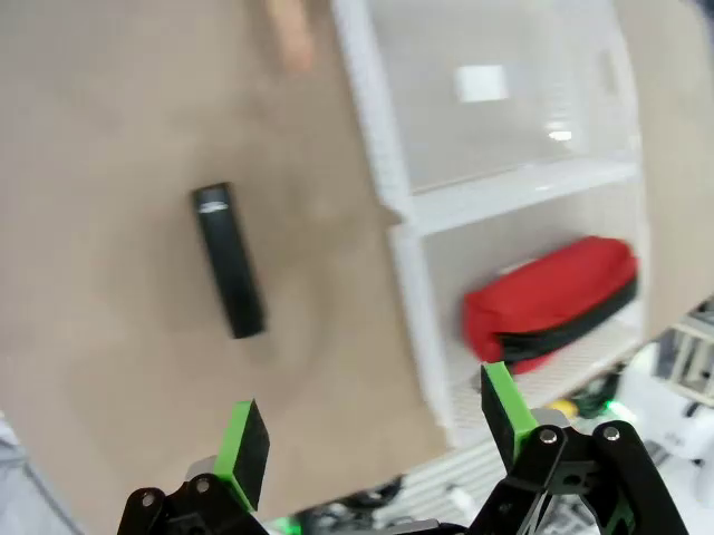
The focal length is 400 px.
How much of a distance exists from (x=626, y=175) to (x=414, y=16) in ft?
0.859

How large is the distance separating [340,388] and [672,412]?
665 millimetres

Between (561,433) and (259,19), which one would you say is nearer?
(561,433)

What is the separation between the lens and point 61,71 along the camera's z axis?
0.237m

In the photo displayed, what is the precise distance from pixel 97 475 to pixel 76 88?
379 millimetres

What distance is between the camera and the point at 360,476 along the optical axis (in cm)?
42.4

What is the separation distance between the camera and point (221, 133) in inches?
11.68

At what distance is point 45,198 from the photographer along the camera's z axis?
26.0 centimetres

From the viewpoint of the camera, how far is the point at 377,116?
10.20 inches

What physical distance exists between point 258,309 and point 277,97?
170 millimetres

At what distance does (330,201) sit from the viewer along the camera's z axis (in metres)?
0.338

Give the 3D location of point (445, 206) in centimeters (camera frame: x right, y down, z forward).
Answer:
(6.9, -5.2, 30.8)

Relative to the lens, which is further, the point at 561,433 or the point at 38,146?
the point at 38,146

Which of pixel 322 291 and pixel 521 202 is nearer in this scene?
pixel 521 202

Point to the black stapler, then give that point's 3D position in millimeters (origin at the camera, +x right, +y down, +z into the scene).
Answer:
[229,262], at (-91, -8, 279)

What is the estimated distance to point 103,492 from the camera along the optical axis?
1.107 ft

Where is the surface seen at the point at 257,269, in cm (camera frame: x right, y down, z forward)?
(-8.4, -0.4, 33.3)

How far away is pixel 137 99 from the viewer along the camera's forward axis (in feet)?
0.877
